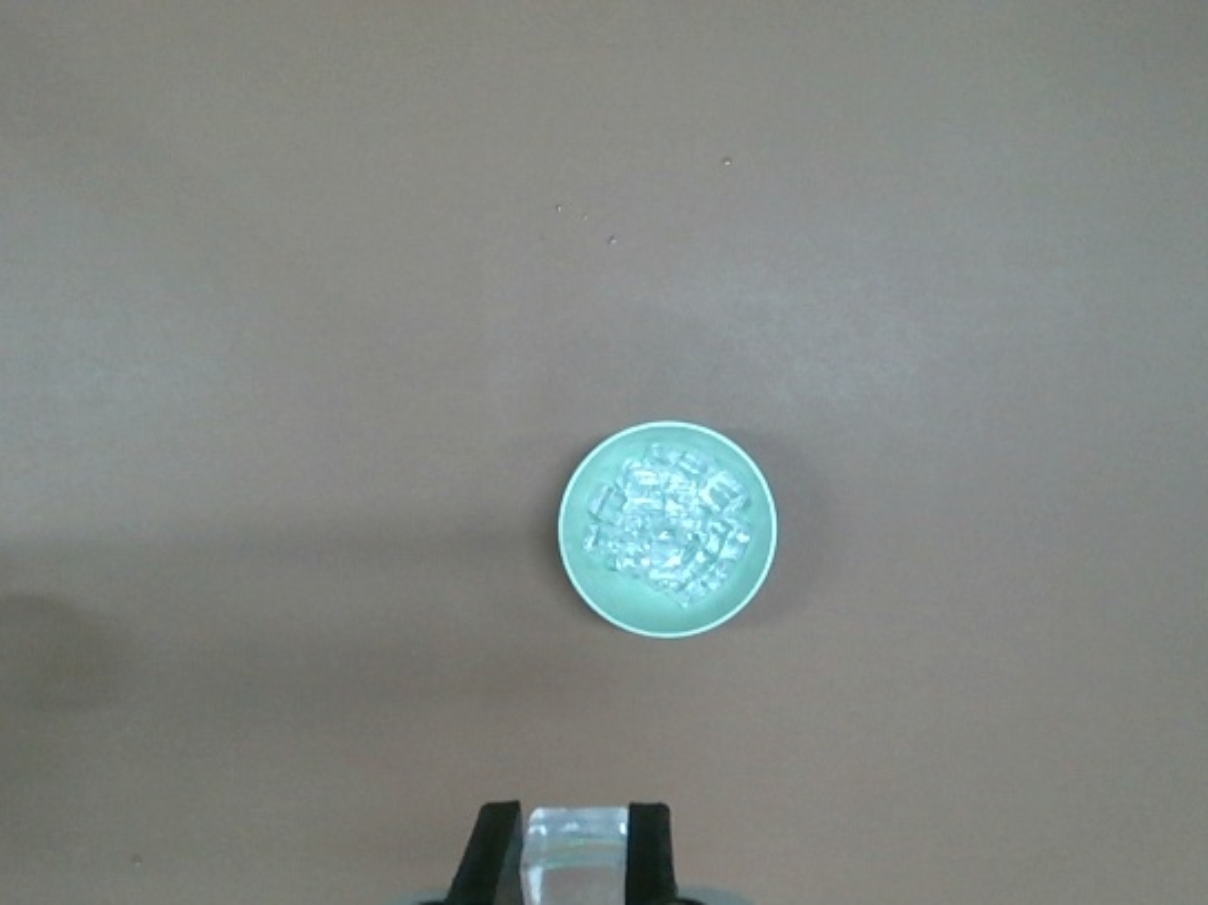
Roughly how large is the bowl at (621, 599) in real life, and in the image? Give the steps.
Real size: about 13.7 cm
Edge pixels: (559, 529), (777, 529)
Size in pixels = 777 - 559 = 218 px
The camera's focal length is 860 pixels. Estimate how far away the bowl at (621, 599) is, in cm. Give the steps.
Distance from the camera = focal length * real size / size in pixels = 860 * 13.7 / 218 = 54.0 cm
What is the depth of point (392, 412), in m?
0.579
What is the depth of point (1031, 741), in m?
0.597
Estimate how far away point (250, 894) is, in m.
0.631
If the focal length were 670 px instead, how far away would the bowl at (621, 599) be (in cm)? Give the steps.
Distance from the camera = focal length * real size / size in pixels = 670 * 13.7 / 218 = 42.1 cm
